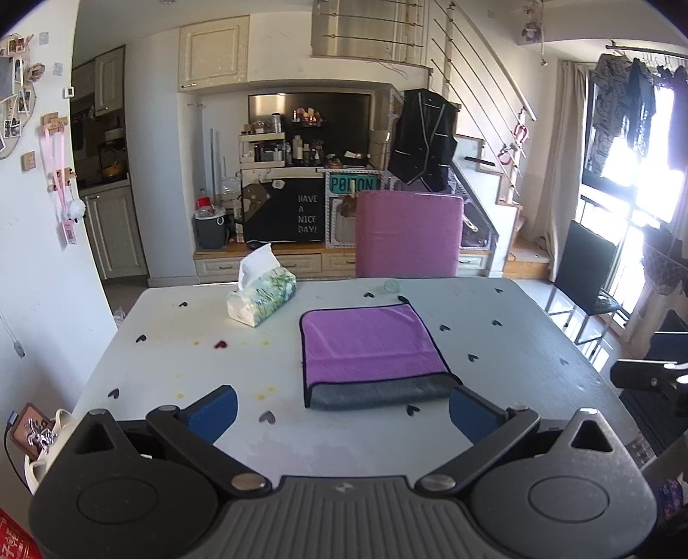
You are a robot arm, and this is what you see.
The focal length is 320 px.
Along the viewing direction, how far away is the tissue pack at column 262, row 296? Approx. 0.71 m
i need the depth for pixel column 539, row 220 Approx. 2.72 m
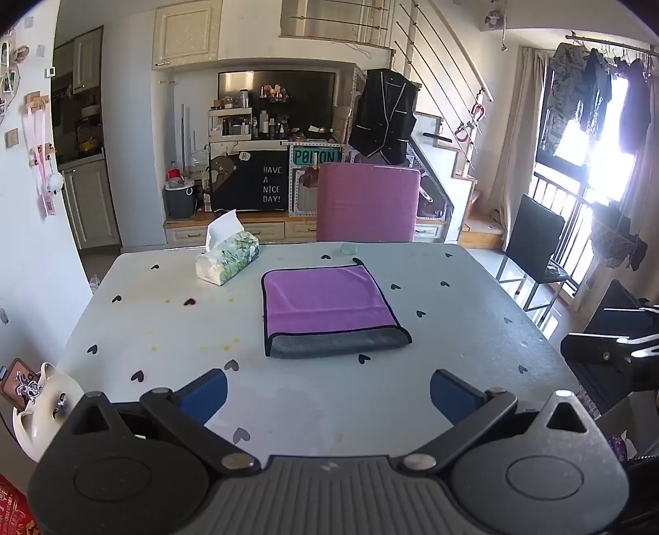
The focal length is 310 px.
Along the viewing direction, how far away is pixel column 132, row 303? Approx. 0.64 m
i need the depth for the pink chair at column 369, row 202 Approx. 2.06 m
